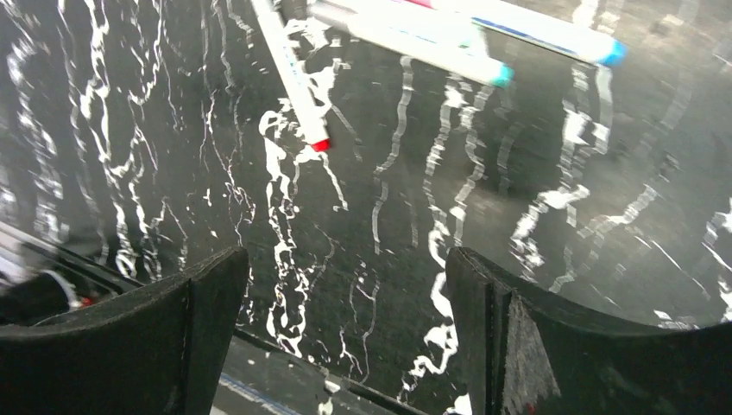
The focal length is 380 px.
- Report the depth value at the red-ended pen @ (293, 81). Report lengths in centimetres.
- Approximately 25.0 cm.
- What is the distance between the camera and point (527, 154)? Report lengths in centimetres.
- About 20.8 cm.
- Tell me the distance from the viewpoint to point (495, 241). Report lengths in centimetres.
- Estimated at 23.2 cm.
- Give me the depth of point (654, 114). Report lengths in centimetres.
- About 17.9 cm.
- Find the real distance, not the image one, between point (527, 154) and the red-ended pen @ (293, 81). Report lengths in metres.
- It comes to 0.156 m.
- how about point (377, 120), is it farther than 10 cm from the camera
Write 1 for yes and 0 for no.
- 1
